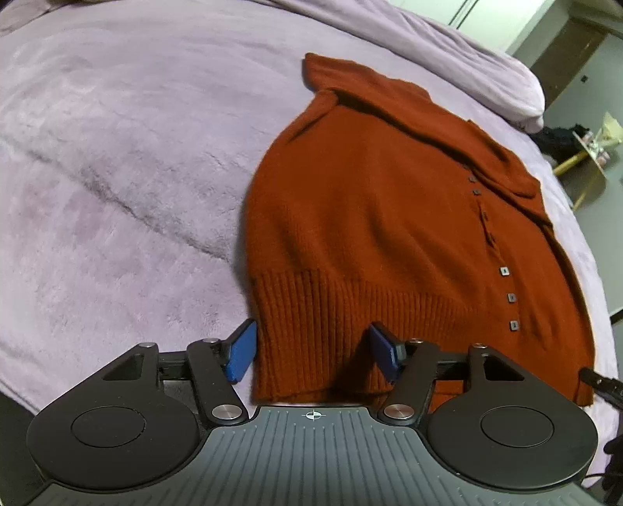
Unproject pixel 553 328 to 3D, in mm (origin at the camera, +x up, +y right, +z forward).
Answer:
(-78, 267, 233)

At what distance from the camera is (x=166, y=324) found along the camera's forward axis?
0.141 meters

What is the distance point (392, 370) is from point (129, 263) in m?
0.149

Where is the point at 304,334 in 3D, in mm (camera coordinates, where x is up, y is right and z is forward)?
(-40, -4, 148)

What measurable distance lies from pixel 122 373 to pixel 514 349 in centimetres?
27.8

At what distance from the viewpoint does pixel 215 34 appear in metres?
0.333

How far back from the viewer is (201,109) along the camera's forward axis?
0.221 metres

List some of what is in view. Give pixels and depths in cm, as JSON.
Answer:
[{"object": "rust-red knitted cardigan", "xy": [382, 217], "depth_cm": 19.4}]

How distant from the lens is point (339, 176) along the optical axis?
206 millimetres

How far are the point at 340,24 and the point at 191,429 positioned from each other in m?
0.833

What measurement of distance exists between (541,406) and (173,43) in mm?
472

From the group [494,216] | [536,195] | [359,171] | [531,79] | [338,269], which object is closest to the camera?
[338,269]

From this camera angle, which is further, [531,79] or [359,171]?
[531,79]

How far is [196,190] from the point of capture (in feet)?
0.591

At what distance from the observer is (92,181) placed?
15.0 cm

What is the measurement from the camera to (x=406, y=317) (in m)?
0.173

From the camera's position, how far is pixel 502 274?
238 millimetres

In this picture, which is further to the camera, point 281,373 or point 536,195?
point 536,195
